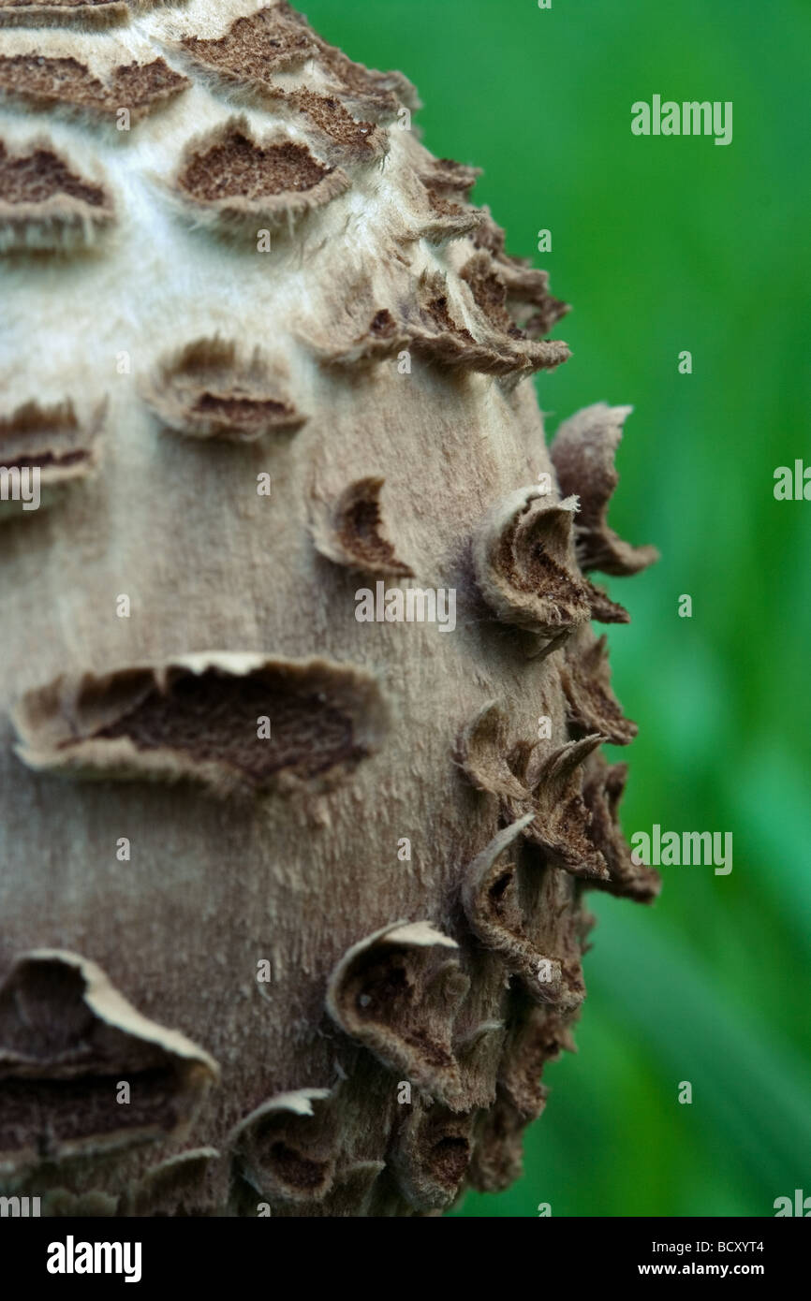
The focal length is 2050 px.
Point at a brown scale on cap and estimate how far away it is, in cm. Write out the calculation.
Location: (206, 723)
Edges: (19, 727), (383, 717)
Size in pixels = √((383 - 19)² + (727 - 717)²) = 364 px
Physical size ≈ 1.8 cm
Distance = focal length × physical size / size in pixels = 2050 × 1.8 / 364 = 10.1 cm
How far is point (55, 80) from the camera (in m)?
0.110
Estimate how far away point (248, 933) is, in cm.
10.5
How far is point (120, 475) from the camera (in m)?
0.103
